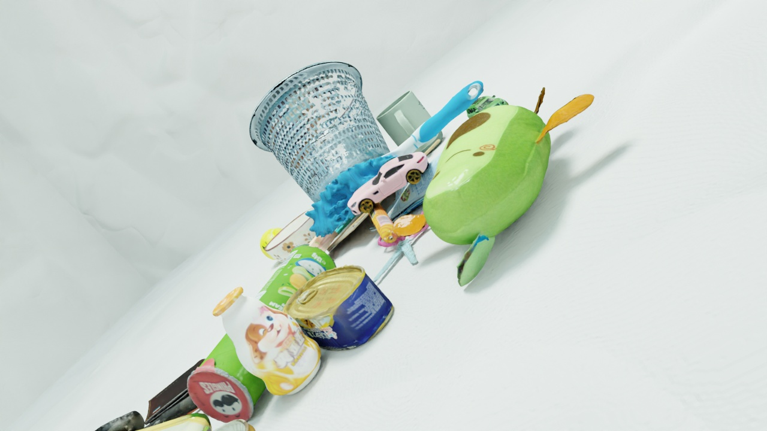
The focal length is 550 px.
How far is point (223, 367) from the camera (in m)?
0.590
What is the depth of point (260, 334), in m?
0.485
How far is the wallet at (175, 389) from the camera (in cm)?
74.8
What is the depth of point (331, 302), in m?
0.531
